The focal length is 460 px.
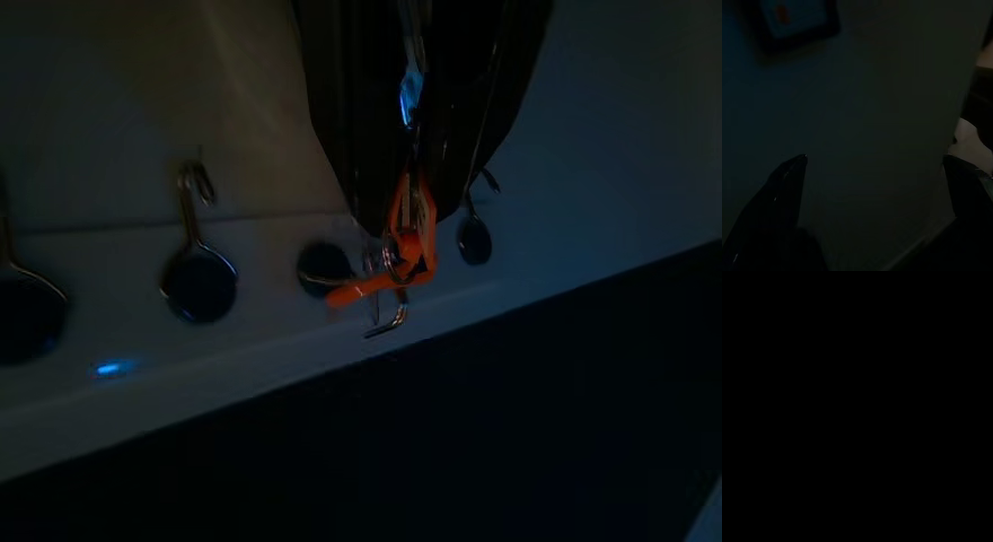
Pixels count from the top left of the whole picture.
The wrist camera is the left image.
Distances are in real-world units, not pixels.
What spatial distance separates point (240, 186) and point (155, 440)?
0.235ft

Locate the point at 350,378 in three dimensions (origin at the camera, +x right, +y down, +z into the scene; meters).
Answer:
(-0.003, 0.038, 0.154)

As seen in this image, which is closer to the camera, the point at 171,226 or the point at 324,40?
the point at 324,40

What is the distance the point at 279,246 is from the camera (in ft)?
0.453

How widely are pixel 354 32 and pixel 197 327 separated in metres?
0.089

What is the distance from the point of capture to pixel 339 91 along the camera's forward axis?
70 millimetres

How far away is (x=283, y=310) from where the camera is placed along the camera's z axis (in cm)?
13.9

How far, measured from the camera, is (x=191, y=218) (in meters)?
0.124

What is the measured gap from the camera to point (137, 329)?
11.6 centimetres

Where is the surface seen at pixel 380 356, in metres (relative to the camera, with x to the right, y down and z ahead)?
(0.007, 0.032, 0.160)

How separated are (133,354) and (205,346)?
0.059ft

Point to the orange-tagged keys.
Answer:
[397,239]

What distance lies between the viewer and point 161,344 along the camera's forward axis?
0.390 feet

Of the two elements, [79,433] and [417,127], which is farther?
[79,433]

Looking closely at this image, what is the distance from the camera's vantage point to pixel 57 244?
10.9 cm

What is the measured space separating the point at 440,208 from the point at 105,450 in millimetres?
99

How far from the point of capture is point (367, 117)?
0.073 m
